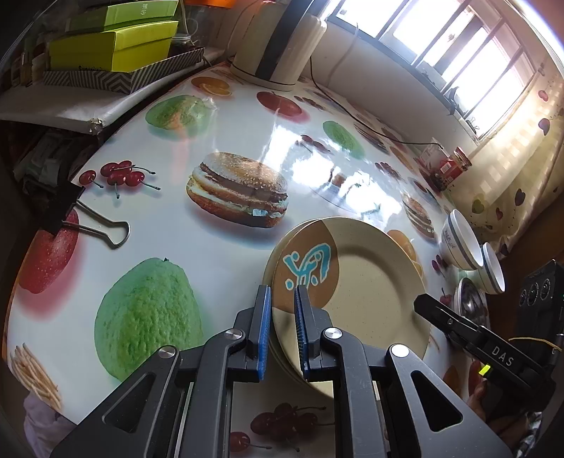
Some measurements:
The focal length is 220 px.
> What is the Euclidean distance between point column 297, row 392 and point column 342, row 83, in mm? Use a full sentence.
From point column 297, row 392 to point column 342, row 83 it is 699 millimetres.
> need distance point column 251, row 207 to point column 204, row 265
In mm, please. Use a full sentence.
Going straight from point column 251, row 207 to point column 204, row 265 covers 68 millimetres.
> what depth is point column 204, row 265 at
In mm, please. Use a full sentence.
The distance from the camera to point column 204, row 265 is 146 millimetres.
